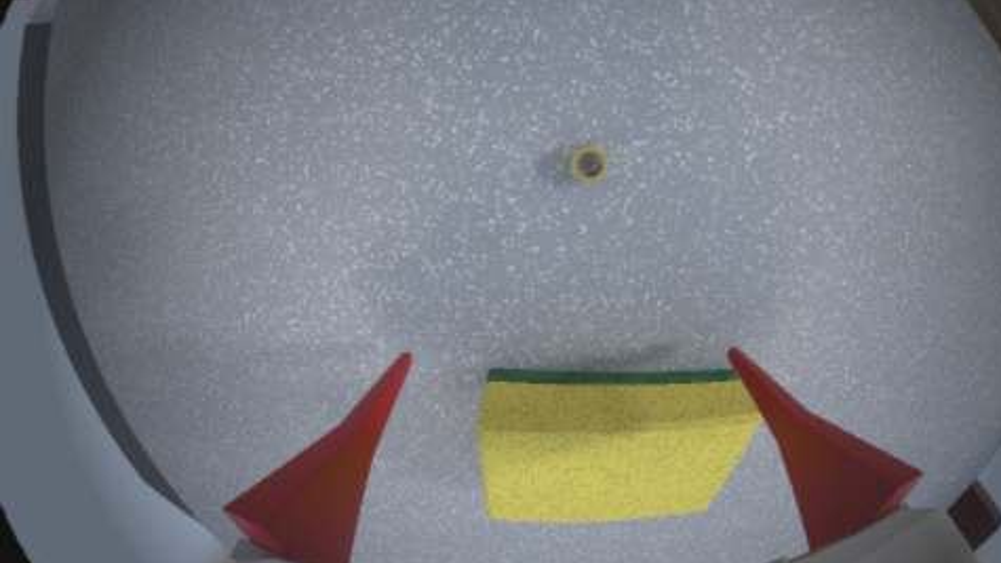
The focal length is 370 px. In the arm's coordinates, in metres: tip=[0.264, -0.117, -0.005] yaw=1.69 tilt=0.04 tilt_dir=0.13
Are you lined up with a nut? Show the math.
Nut: at (597, 171)
Where the gripper would land: (573, 341)
Error right in the image ≈ 0.006 m
Error up in the image ≈ 0.055 m
Image right, in the arm's axes = (cos(yaw), sin(yaw)) = (cos(1.69), sin(1.69)) = (-0.119, 0.993)
Image up, in the arm's axes = (-sin(yaw), cos(yaw)) = (-0.993, -0.119)
Move = error right · image right + error up · image up = 0.006 · (-0.119, 0.993) + 0.055 · (-0.993, -0.119) = (-0.055, -0.001) m
Target = tip + move = (0.264, -0.117) + (-0.055, -0.001) = (0.209, -0.118) m
Length of the move = √((-0.055)² + (-0.001)²) = 0.055 m
Lined up (within 0.02 m)? 0.055 ≥ 0.02, so no
